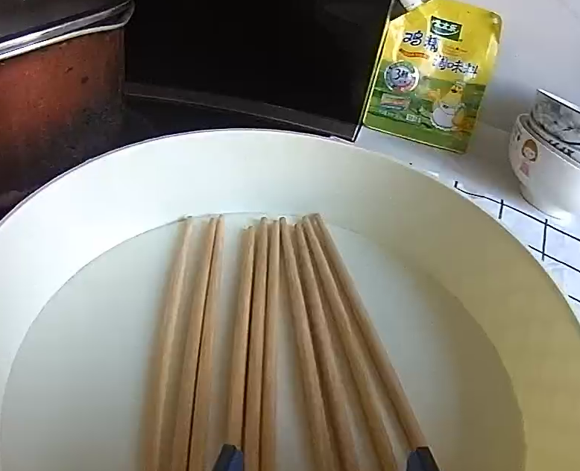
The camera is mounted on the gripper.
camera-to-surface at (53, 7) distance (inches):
8
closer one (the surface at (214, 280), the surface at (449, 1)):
surface at (214, 280)
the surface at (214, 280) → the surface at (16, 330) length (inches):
4
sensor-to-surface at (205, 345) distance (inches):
8
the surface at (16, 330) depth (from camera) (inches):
8
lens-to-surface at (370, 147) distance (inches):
19
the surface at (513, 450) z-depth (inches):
7
